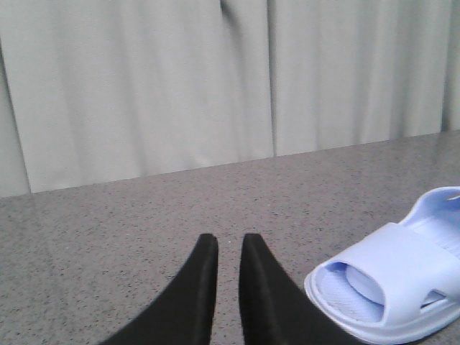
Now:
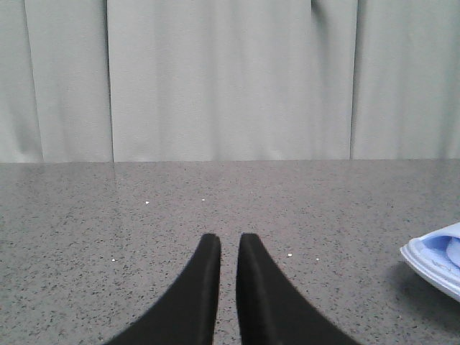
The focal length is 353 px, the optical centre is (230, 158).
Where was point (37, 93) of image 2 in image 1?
out of view
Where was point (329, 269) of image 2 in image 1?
hidden
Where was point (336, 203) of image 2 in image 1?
[259, 217]
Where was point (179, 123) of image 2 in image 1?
[97, 143]
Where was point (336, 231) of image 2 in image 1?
hidden
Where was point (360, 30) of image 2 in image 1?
[270, 32]
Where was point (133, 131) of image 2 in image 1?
[47, 159]
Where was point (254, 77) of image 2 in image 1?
[171, 87]
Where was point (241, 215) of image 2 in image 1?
[167, 247]
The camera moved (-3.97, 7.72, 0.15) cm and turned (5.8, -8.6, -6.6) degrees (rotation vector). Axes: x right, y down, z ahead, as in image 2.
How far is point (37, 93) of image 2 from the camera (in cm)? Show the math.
Match in image 1: out of view, so can't triangulate
Estimated depth: about 56.1 cm
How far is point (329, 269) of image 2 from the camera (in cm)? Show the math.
Match in image 1: hidden, so can't triangulate
Estimated depth: about 31.7 cm
